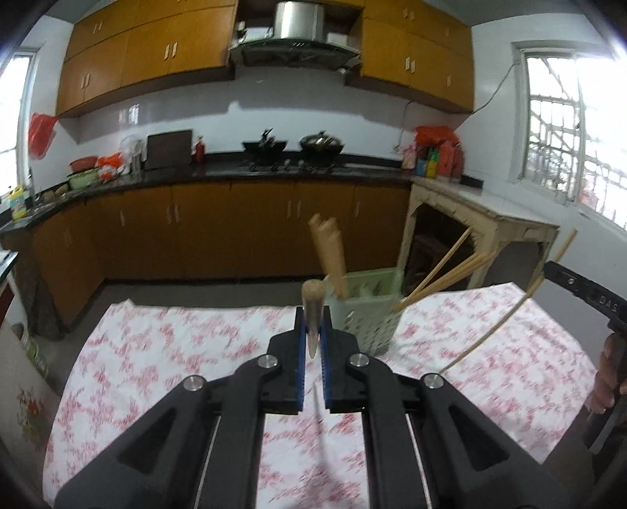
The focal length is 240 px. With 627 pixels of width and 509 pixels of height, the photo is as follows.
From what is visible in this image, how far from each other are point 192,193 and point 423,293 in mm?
1360

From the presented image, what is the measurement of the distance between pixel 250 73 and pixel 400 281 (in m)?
1.917

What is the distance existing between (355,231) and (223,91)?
150.2 cm

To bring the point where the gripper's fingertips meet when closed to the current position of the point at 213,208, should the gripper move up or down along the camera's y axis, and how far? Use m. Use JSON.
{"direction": "up", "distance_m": 0.320}

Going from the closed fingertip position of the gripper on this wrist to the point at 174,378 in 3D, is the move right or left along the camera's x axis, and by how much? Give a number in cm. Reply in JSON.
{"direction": "left", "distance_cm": 22.4}

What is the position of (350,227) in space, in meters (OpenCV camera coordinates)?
(0.247, -0.189, 1.579)

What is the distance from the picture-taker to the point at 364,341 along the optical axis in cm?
36.1

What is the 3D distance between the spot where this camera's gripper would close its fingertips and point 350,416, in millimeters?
257

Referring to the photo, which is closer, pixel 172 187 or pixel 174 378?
pixel 174 378

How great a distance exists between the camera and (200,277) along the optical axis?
5.053ft

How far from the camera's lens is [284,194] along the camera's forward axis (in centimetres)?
139.5

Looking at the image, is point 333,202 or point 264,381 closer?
point 264,381

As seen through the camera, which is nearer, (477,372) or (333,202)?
(477,372)

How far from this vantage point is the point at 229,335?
0.413 m

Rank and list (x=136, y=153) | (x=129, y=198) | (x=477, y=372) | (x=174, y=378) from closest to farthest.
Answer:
(x=174, y=378) < (x=477, y=372) < (x=129, y=198) < (x=136, y=153)

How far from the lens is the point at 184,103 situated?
4.703 ft

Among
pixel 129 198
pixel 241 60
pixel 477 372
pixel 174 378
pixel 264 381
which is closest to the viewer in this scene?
pixel 264 381

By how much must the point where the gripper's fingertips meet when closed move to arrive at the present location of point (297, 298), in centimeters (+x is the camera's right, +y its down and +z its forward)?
(-9.7, 24.0, 140.1)

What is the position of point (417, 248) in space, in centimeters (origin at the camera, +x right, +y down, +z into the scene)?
(68.4, -4.8, 147.7)

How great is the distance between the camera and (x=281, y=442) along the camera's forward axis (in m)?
0.244

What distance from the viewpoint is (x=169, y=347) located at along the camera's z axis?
359 millimetres

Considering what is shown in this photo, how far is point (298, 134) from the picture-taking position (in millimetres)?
1744

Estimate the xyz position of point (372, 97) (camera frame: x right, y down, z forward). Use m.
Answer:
(0.512, -1.350, 1.690)

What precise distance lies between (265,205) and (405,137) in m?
1.456

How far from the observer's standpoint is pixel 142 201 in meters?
1.204

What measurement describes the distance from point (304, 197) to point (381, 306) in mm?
1191
